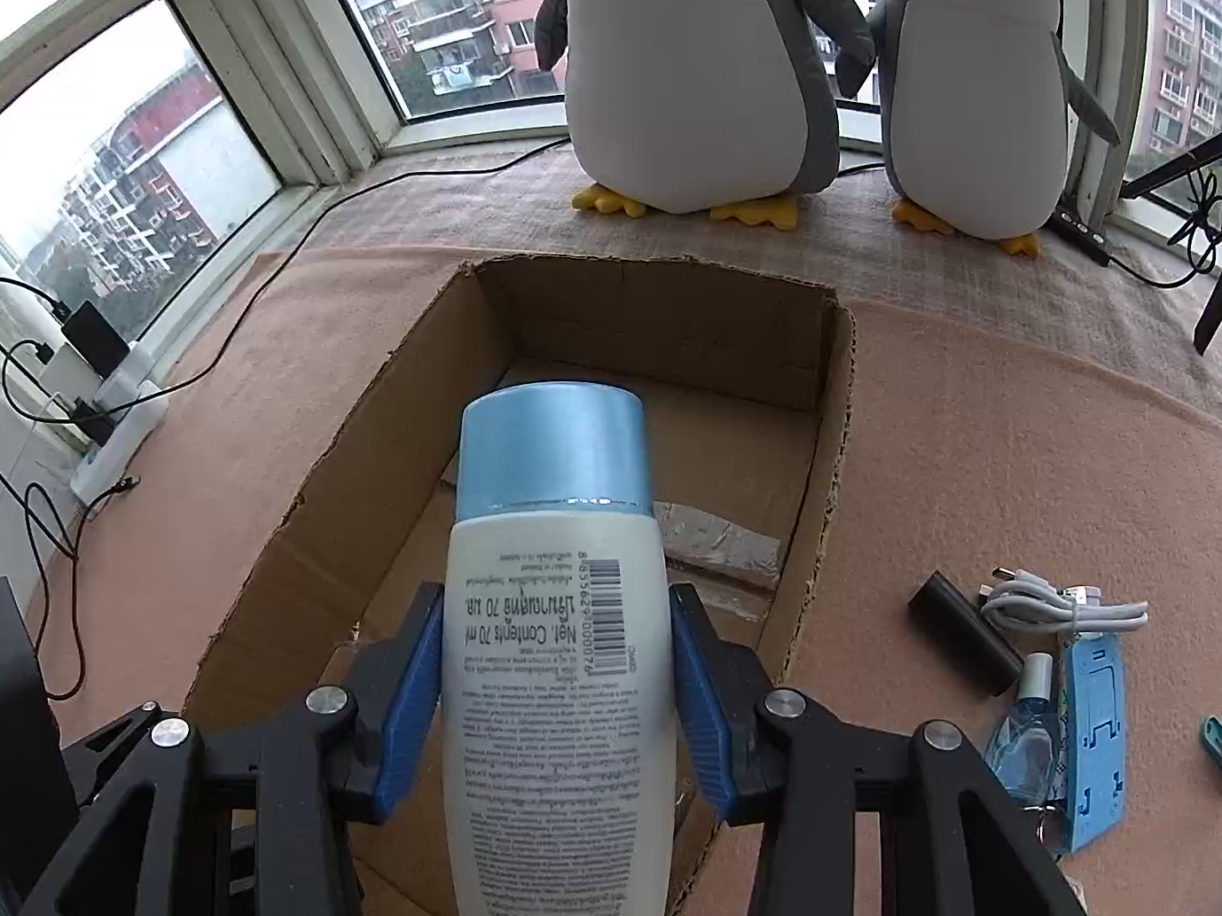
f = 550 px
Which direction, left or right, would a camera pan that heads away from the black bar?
left

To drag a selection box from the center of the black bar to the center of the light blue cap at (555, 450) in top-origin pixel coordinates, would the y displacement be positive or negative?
negative

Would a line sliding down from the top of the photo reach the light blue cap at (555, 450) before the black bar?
yes

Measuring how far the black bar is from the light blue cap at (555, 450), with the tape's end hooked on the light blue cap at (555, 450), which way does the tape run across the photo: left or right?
right

